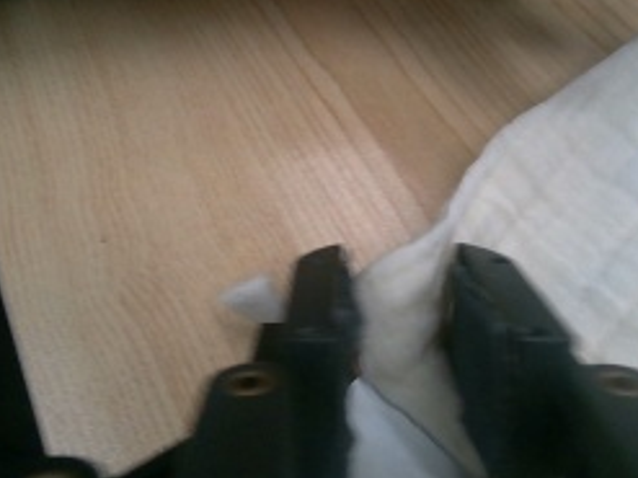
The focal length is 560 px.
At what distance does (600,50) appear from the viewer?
146 millimetres

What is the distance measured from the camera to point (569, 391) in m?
0.066

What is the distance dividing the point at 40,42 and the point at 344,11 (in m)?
0.087

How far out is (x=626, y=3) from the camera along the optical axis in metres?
0.153

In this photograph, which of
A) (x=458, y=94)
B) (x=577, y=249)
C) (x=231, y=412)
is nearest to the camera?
(x=231, y=412)

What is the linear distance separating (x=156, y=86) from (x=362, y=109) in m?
0.056

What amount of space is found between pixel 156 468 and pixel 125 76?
0.394 ft

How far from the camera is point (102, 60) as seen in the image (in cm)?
15.9

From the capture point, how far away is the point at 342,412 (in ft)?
0.244

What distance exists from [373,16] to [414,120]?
0.038m

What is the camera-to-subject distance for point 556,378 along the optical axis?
0.069 m

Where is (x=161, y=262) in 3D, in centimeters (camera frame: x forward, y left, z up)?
(12.8, 3.5, -0.5)

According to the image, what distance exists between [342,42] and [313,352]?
10.6cm

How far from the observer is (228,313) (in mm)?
121

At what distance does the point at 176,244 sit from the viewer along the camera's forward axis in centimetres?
13.0

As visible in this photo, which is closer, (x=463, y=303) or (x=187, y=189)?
(x=463, y=303)

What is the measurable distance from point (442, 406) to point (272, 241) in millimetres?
57

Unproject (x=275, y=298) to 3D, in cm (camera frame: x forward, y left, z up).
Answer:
(12.1, 0.9, -1.3)

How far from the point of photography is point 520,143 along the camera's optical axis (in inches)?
5.28

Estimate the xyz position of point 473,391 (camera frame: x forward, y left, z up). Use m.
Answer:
(0.080, -0.023, -0.022)

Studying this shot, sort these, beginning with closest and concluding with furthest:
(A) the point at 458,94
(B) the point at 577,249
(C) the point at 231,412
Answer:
(C) the point at 231,412, (B) the point at 577,249, (A) the point at 458,94

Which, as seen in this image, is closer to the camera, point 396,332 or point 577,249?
point 396,332

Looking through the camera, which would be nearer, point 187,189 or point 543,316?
point 543,316
